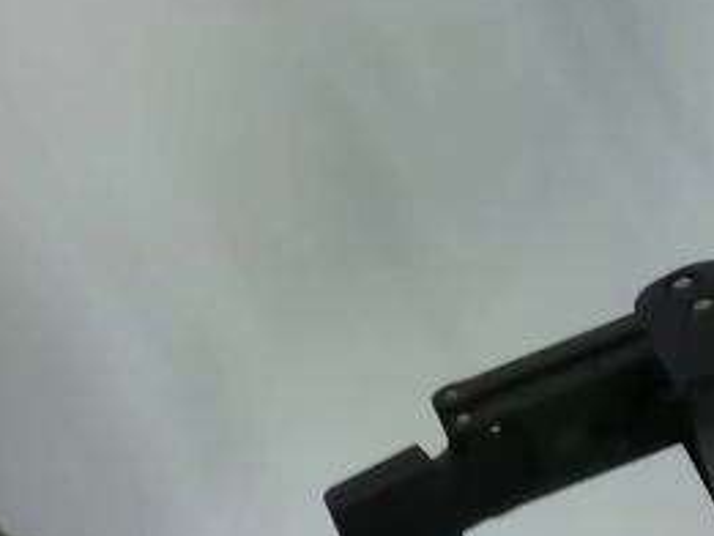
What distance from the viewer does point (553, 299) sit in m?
0.441

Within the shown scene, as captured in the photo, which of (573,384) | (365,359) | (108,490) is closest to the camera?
(573,384)

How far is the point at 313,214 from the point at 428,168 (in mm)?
46

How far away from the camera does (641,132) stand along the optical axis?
19.48 inches

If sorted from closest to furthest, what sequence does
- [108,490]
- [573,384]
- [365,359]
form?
[573,384] → [108,490] → [365,359]

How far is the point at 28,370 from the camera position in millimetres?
317

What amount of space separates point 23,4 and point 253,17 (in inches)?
2.59

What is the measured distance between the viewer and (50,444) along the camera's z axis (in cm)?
31.6

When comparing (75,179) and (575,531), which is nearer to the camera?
(75,179)

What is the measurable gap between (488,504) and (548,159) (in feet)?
0.713

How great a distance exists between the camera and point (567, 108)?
47.2cm

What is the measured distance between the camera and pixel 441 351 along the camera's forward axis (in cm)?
40.4

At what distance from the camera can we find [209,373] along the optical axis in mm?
349

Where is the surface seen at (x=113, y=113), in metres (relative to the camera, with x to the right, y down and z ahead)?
(-0.052, -0.033, 0.353)

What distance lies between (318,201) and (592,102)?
124 mm

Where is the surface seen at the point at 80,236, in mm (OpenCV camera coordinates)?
(-56, -6, 337)

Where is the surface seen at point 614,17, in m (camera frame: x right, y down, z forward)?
(0.076, -0.074, 0.504)

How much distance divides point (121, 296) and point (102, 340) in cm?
1.2

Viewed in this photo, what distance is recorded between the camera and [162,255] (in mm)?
351

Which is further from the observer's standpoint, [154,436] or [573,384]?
[154,436]

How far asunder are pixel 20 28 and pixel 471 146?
0.138 metres

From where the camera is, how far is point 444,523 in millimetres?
253
